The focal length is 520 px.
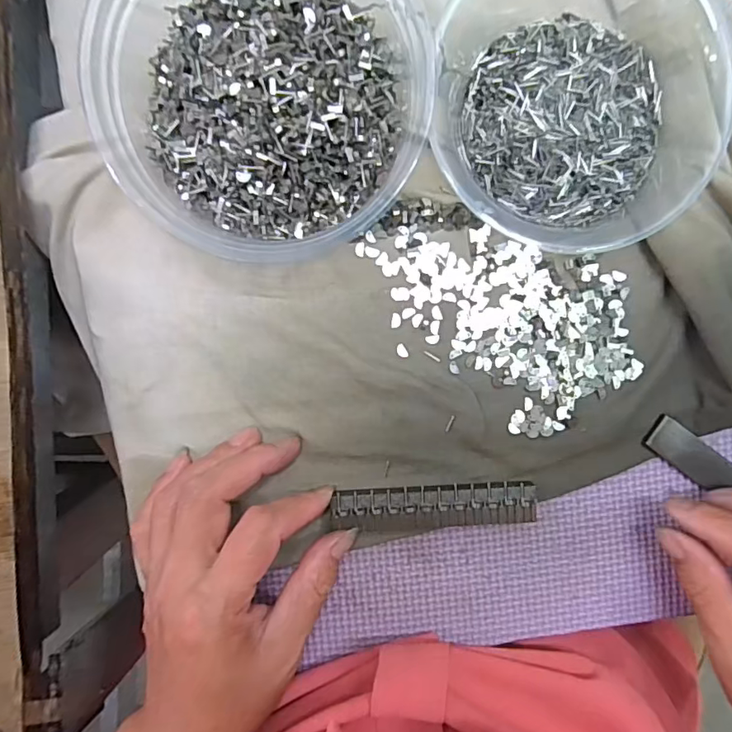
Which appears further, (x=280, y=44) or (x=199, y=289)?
(x=199, y=289)

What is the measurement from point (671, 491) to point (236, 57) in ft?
0.901

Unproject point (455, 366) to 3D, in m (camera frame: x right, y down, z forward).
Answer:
(0.045, 0.001, 0.249)

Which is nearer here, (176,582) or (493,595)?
(176,582)

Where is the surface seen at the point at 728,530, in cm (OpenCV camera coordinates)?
(14.6, 6.6, 19.5)

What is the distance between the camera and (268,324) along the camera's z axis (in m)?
0.253

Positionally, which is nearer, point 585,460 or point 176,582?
point 176,582

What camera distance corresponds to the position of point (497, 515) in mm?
242

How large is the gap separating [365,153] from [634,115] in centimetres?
12.1

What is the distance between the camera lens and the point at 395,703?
21.8 cm

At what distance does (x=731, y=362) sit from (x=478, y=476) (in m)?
0.124

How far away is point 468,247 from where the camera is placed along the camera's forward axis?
0.813ft

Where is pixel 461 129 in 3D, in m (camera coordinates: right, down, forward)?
(0.044, -0.106, 0.234)

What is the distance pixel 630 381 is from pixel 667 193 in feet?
0.284

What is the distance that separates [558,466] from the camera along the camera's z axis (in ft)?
0.805

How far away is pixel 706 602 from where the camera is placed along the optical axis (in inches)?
8.05

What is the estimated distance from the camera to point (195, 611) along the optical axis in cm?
19.9

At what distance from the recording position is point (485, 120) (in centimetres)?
23.3

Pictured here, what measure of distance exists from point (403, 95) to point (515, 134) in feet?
0.172

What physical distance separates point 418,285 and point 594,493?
135mm

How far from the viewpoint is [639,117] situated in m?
0.226
